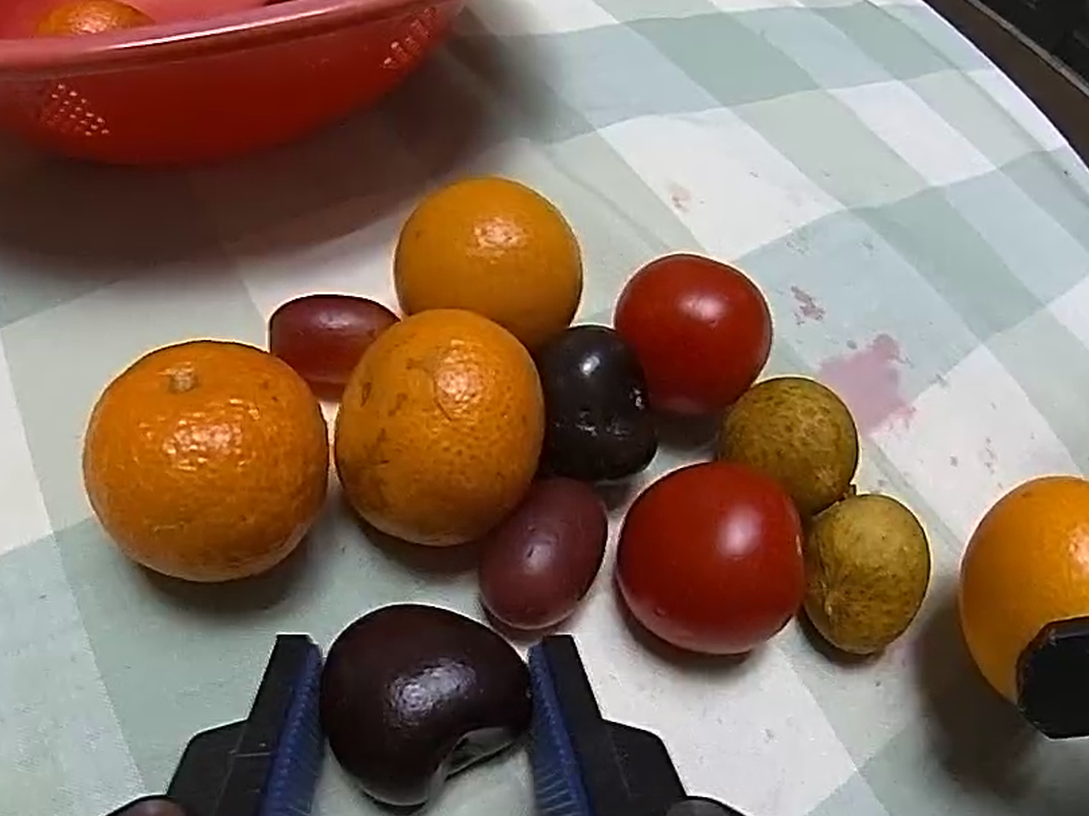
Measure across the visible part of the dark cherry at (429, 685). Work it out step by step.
Real span ≈ 2.9 cm
Edges: (331, 750), (503, 638)
Span in the image = √((503 − 331)² + (750 − 638)²) = 205 px
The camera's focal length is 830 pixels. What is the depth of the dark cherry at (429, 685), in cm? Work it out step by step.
Distance = focal length × real span / span in the image = 830 × 2.9 / 205 = 11.7 cm
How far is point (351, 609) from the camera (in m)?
0.137
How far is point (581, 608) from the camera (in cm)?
14.0
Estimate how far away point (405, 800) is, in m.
0.112
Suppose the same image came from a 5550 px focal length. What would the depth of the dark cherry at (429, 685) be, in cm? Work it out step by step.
Distance = focal length × real span / span in the image = 5550 × 2.9 / 205 = 78.5 cm
